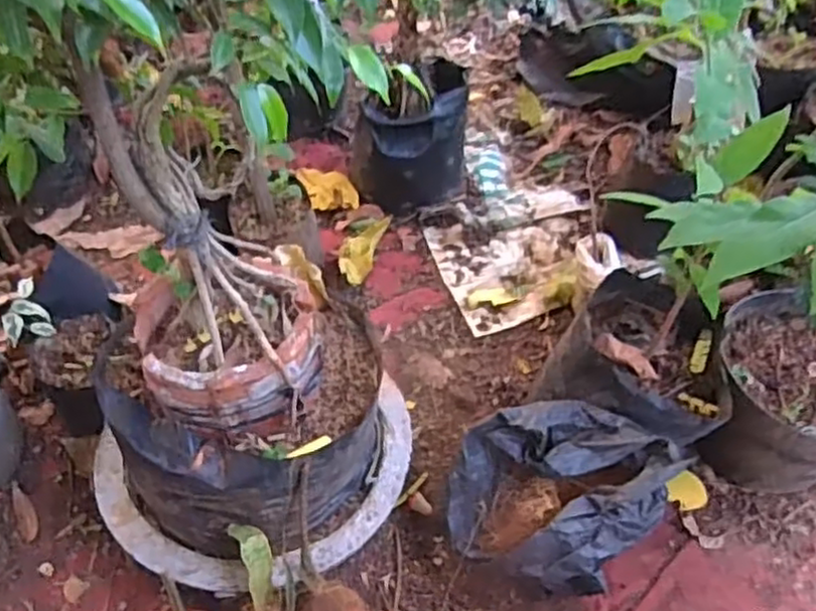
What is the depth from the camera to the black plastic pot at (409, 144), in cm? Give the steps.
Edges: (424, 61), (423, 209)
True span across the line of sight ≈ 23.8 cm
Span in pixels = sqrt((424 - 423)^2 + (209 - 61)^2) = 148 px
Focal length ≈ 720 px
Depth = focal length * true span / span in pixels = 720 * 23.8 / 148 = 115.8 cm
